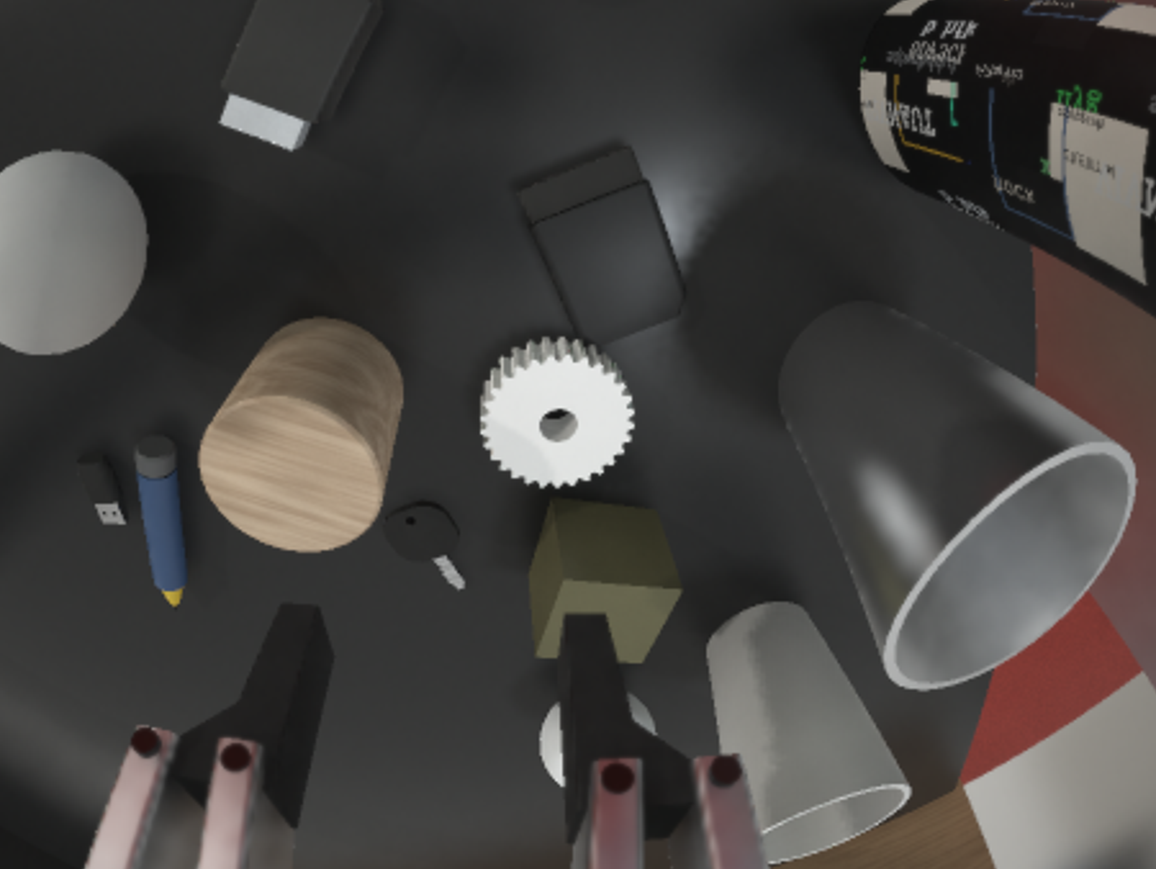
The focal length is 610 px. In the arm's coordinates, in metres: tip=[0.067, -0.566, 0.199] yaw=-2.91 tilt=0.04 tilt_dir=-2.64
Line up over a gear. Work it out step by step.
Gear: pixel (543, 392)
Going straight down, the gripper lands at: (459, 365)
Offset right in the picture ~ 0.025 m
Offset up in the picture ~ -0.002 m
Picture right, in the arm's axes = (cos(yaw), sin(yaw)) = (cos(-2.91), sin(-2.91)) = (-0.973, -0.230)
Picture up, in the arm's axes = (-sin(yaw), cos(yaw)) = (0.230, -0.973)
Move = offset right * picture right + offset up * picture up = 0.025 * (-0.973, -0.230) + (-0.002) * (0.230, -0.973) = (-0.025, -0.004) m
New position = tip + move = (0.067, -0.566) + (-0.025, -0.004) = (0.042, -0.570) m
Length of the move = sqrt((-0.025)**2 + (-0.004)**2) = 0.025 m
Lined up before the move (within 0.02 m)? 0.025 >= 0.02, so no
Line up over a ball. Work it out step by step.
Ball: pixel (52, 253)
Going straight down, the gripper lands at: (459, 365)
Offset right in the picture ~ -0.094 m
Offset up in the picture ~ 0.060 m
Picture right, in the arm's axes = (cos(yaw), sin(yaw)) = (cos(-2.91), sin(-2.91)) = (-0.973, -0.230)
Picture up, in the arm's axes = (-sin(yaw), cos(yaw)) = (0.230, -0.973)
Move = offset right * picture right + offset up * picture up = -0.094 * (-0.973, -0.230) + 0.060 * (0.230, -0.973) = (0.105, -0.037) m
New position = tip + move = (0.067, -0.566) + (0.105, -0.037) = (0.172, -0.603) m
Length of the move = sqrt(0.105**2 + (-0.037)**2) = 0.111 m
Lined up before the move (within 0.02 m)? 0.111 >= 0.02, so no
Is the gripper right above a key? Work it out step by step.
Key: pixel (425, 536)
Going straight down, the gripper lands at: (459, 365)
Offset right in the picture ~ -0.015 m
Offset up in the picture ~ -0.067 m
Picture right, in the arm's axes = (cos(yaw), sin(yaw)) = (cos(-2.91), sin(-2.91)) = (-0.973, -0.230)
Picture up, in the arm's axes = (-sin(yaw), cos(yaw)) = (0.230, -0.973)
Move = offset right * picture right + offset up * picture up = -0.015 * (-0.973, -0.230) + (-0.067) * (0.230, -0.973) = (-0.001, 0.069) m
New position = tip + move = (0.067, -0.566) + (-0.001, 0.069) = (0.066, -0.497) m
Length of the move = sqrt((-0.001)**2 + 0.069**2) = 0.069 m
Lined up (within 0.02 m)? 0.069 >= 0.02, so no
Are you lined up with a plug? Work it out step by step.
Plug: pixel (604, 248)
Going straight down, the gripper lands at: (459, 365)
Offset right in the picture ~ 0.040 m
Offset up in the picture ~ 0.041 m
Picture right, in the arm's axes = (cos(yaw), sin(yaw)) = (cos(-2.91), sin(-2.91)) = (-0.973, -0.230)
Picture up, in the arm's axes = (-sin(yaw), cos(yaw)) = (0.230, -0.973)
Move = offset right * picture right + offset up * picture up = 0.040 * (-0.973, -0.230) + 0.041 * (0.230, -0.973) = (-0.029, -0.049) m
New position = tip + move = (0.067, -0.566) + (-0.029, -0.049) = (0.038, -0.615) m
Length of the move = sqrt((-0.029)**2 + (-0.049)**2) = 0.057 m
Lined up (within 0.02 m)? 0.057 >= 0.02, so no
